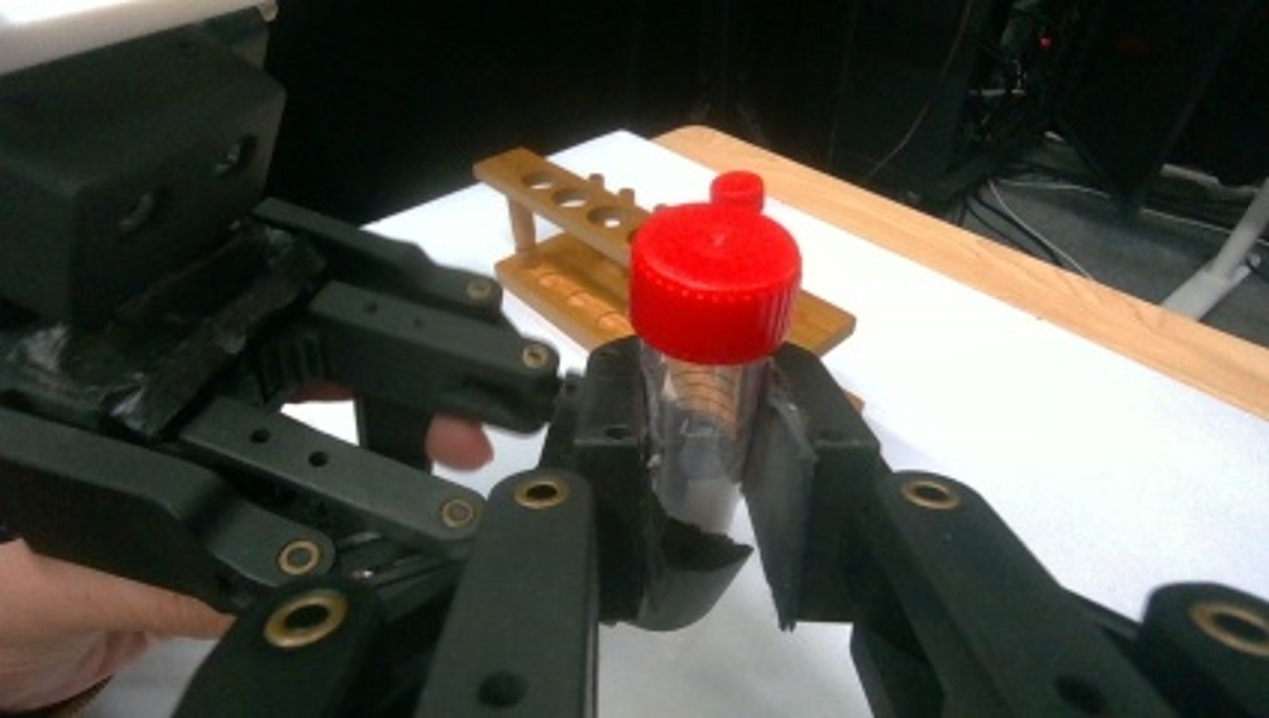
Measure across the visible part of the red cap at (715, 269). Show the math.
True span ~ 1.7 cm
Opposite edges: (630, 269), (800, 269)
Span in pixels = 800 - 630 = 170 px
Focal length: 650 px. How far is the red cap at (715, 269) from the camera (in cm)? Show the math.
Distance = focal length * true span / span in pixels = 650 * 1.7 / 170 = 6.5 cm
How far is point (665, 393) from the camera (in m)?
0.076
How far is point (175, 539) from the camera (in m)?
0.090
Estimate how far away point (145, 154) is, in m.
0.092
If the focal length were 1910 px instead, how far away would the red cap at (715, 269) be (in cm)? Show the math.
Distance = focal length * true span / span in pixels = 1910 * 1.7 / 170 = 19.1 cm
